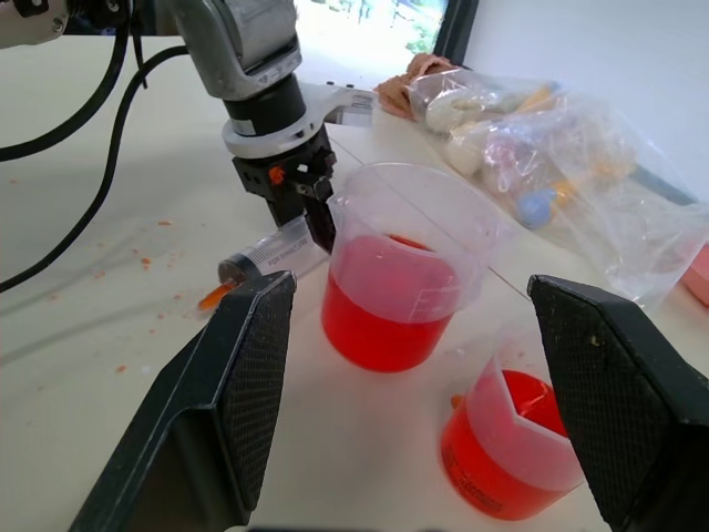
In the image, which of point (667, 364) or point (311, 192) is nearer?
point (667, 364)

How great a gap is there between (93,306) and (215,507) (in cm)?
25.5

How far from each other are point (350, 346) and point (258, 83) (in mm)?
159

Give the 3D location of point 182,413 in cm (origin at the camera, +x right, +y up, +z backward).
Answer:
(-2.2, -2.0, -5.8)

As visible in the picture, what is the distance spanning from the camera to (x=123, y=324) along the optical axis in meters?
0.271

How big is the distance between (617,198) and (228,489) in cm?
49.0

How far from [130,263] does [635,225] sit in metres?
0.450

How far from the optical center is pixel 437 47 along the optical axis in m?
0.866

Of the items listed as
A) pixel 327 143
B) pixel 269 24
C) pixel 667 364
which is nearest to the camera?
pixel 667 364

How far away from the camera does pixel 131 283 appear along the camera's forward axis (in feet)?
0.975

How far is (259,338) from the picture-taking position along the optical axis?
74 millimetres

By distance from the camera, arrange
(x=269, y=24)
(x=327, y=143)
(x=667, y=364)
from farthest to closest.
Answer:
(x=327, y=143), (x=269, y=24), (x=667, y=364)

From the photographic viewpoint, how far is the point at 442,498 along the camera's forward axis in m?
0.226

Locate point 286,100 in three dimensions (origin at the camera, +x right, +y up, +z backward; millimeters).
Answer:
(-36, 94, -250)

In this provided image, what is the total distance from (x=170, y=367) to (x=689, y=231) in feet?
1.700

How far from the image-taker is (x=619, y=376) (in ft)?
0.220

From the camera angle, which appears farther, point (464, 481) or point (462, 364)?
point (462, 364)

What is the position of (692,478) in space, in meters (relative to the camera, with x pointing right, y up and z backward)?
(0.045, -0.028, -0.057)

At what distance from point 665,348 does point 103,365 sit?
26.4 cm

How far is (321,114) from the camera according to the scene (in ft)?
0.885

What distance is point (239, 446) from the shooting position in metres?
0.064

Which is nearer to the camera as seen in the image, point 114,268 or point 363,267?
point 363,267

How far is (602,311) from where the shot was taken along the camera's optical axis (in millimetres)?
74
